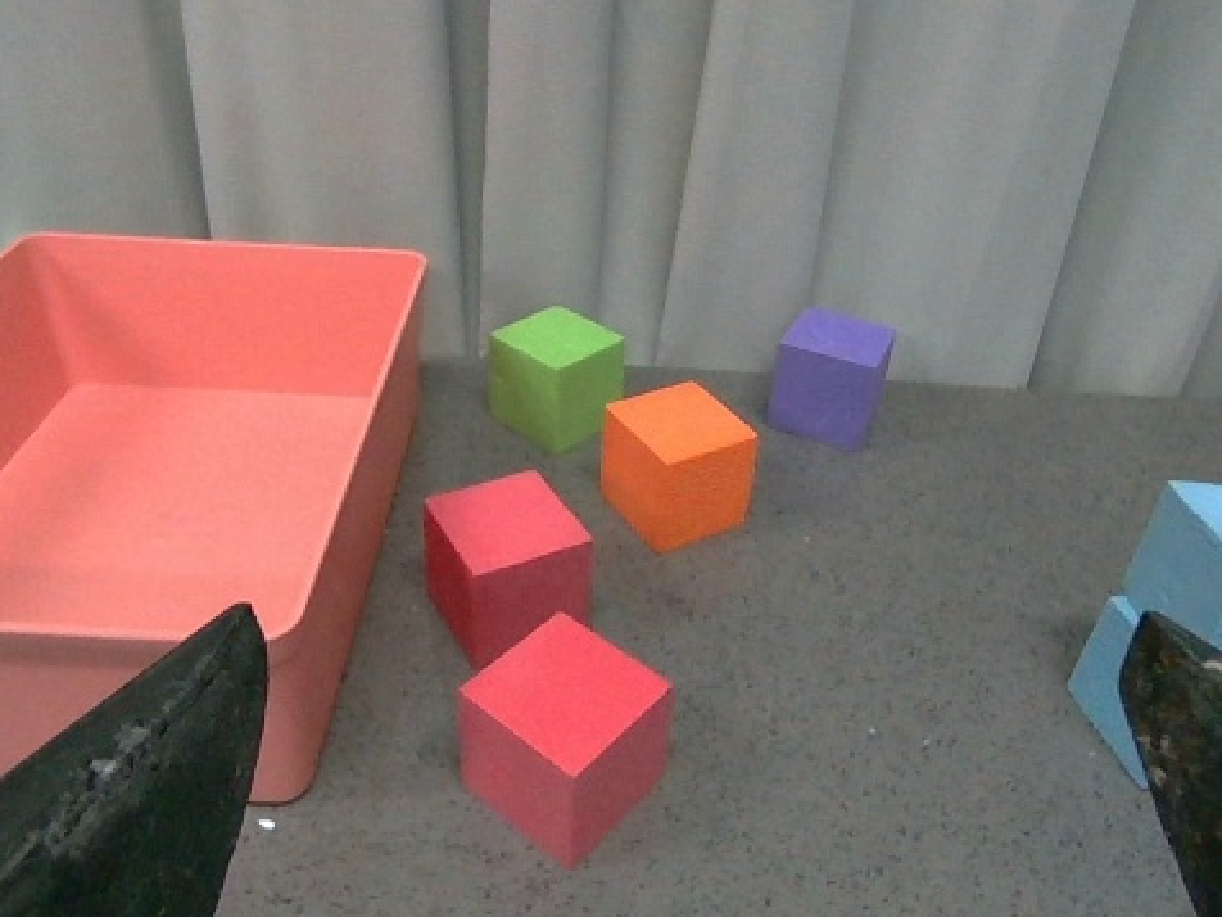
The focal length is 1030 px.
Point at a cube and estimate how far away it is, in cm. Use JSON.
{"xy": [568, 723], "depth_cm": 37.8}
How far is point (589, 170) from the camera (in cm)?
65.1
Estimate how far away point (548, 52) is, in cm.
60.0
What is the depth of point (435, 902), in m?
0.375
